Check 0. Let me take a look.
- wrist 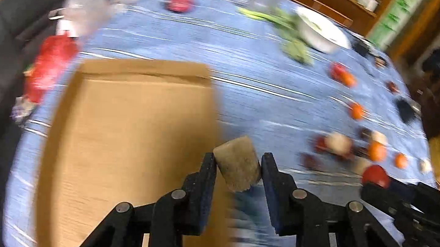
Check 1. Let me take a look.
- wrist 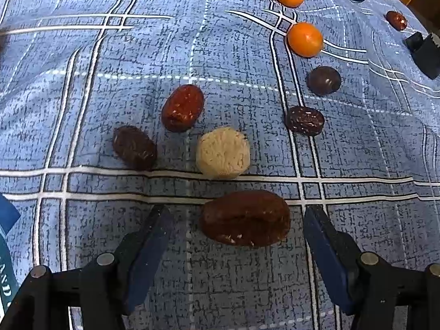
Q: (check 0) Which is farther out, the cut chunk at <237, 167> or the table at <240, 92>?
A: The table
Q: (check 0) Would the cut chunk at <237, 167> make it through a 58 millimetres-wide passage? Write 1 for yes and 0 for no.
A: 1
